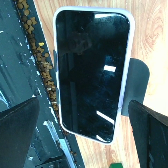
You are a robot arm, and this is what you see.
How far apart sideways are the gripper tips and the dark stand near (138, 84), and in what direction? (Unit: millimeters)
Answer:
55 right
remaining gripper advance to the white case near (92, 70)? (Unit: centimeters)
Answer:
2.2
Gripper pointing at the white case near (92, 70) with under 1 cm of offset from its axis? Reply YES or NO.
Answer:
NO.
